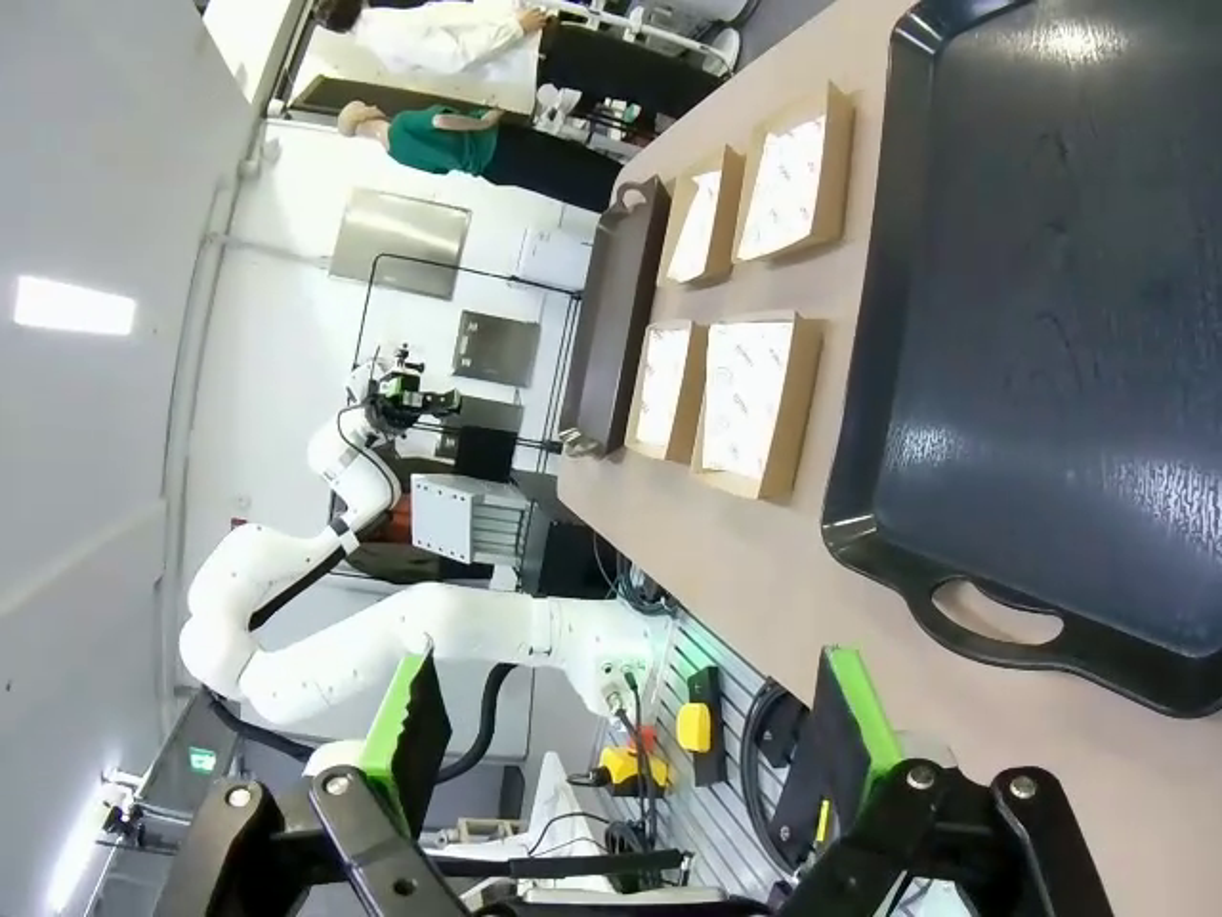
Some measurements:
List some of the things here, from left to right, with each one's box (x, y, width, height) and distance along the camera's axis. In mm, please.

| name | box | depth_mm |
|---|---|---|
| gray metal box | [330, 189, 142, 111] | 4100 |
| gray metal box | [453, 311, 87, 77] | 4380 |
| dark brown tray | [559, 178, 111, 279] | 979 |
| cardboard box | [626, 321, 82, 143] | 736 |
| cardboard box | [659, 147, 86, 138] | 700 |
| cardboard box | [691, 313, 132, 186] | 537 |
| cardboard box | [733, 82, 120, 182] | 529 |
| black plastic tray | [823, 0, 399, 716] | 300 |

